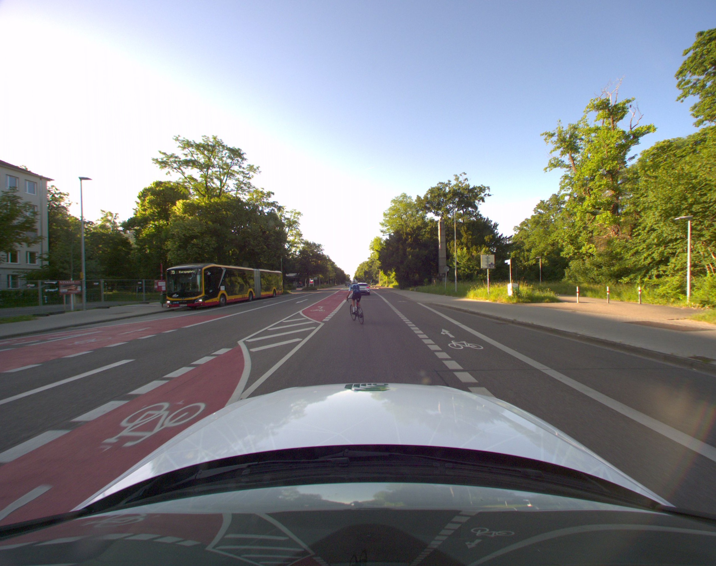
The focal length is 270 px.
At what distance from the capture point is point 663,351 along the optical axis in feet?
17.9

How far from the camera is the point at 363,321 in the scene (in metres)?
10.4

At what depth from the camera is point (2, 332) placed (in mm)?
10254

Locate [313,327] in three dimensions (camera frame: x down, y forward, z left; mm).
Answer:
(1566, 9310, 1720)

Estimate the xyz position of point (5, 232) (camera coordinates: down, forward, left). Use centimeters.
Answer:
(-212, 1175, 1569)

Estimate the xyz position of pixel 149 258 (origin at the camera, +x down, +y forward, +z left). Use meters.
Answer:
(-3.40, 41.08, 32.73)

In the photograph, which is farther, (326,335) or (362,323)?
(362,323)

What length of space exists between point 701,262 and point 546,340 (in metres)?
15.2

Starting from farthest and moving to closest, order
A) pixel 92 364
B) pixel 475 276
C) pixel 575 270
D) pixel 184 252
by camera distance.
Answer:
1. pixel 475 276
2. pixel 184 252
3. pixel 575 270
4. pixel 92 364

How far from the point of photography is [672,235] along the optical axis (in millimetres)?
16797

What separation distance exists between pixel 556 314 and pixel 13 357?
55.5 ft

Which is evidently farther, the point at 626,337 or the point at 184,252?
the point at 184,252

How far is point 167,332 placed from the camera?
29.1ft

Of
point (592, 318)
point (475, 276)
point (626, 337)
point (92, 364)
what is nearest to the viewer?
point (92, 364)

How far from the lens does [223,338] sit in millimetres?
7440

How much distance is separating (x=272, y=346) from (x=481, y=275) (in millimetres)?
38427

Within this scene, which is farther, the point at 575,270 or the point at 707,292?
the point at 575,270

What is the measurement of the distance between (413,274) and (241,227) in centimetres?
3220

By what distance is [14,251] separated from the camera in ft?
42.7

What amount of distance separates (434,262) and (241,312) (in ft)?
141

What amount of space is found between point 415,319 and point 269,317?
653cm

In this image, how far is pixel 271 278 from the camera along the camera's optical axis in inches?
1397

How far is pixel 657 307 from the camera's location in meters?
12.7
